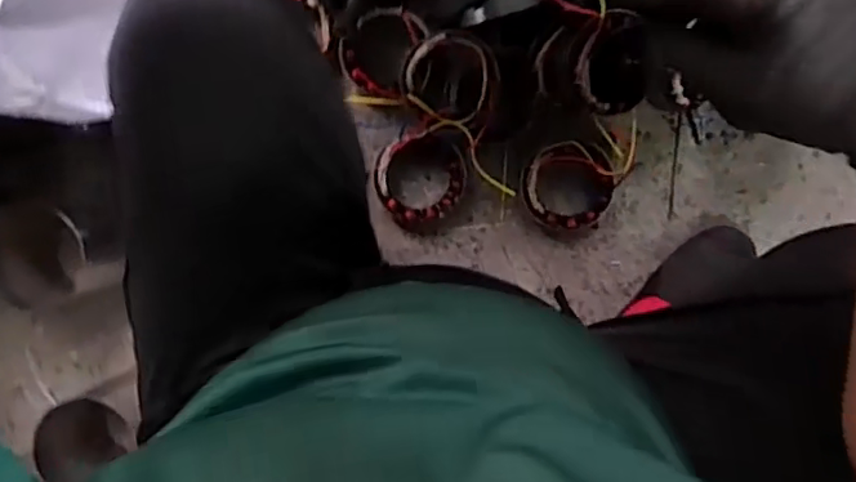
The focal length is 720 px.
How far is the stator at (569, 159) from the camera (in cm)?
90.7
